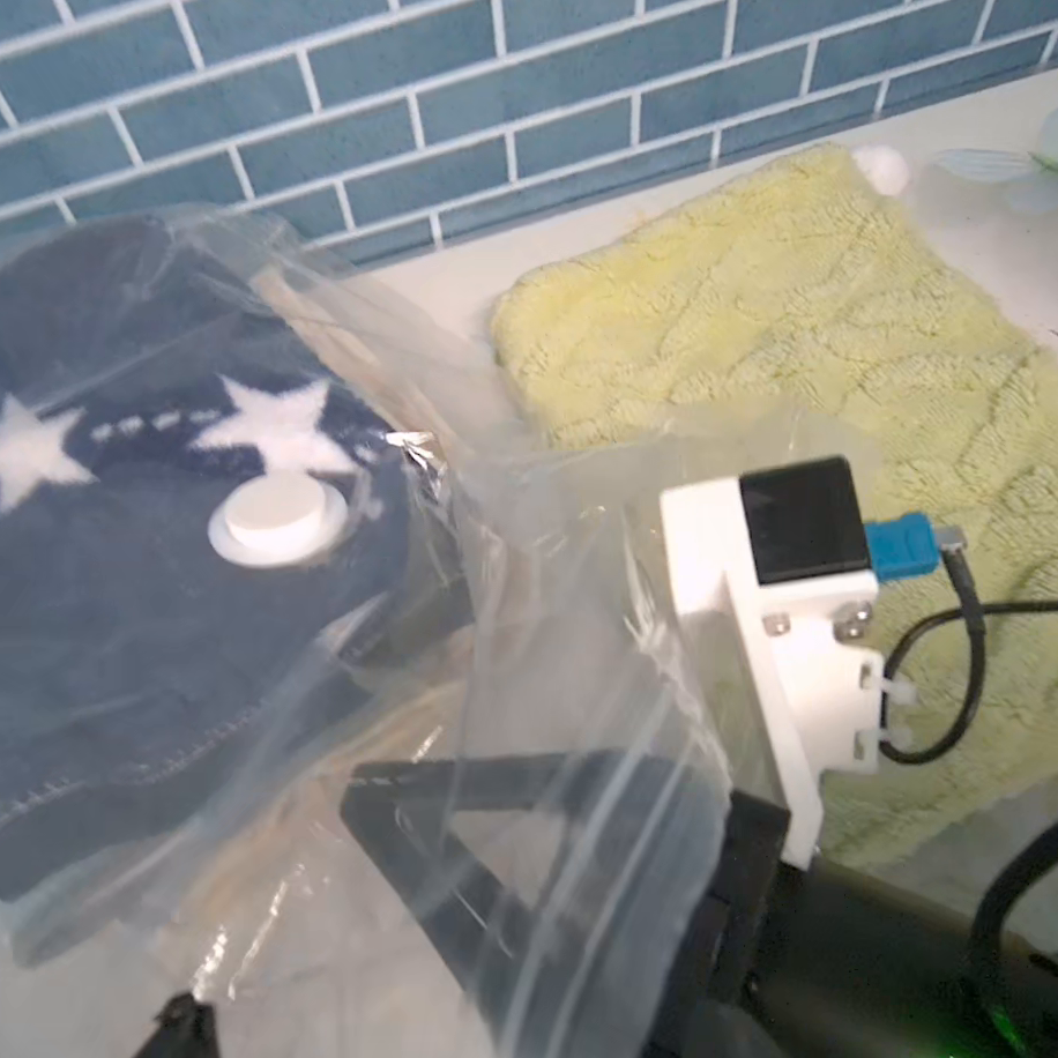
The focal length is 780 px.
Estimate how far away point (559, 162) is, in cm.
55.5
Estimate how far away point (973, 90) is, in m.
0.567
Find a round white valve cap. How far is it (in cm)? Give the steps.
Location: (278, 521)
Endpoints: (210, 536), (345, 503)
Apparent size = √((345 − 210)² + (536 − 503)²) = 139 px
Real size ≈ 5.5 cm
Distance from the camera = focal length × real size ÷ apparent size = 780 × 5.5 ÷ 139 = 30.9 cm
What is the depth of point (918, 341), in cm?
39.9
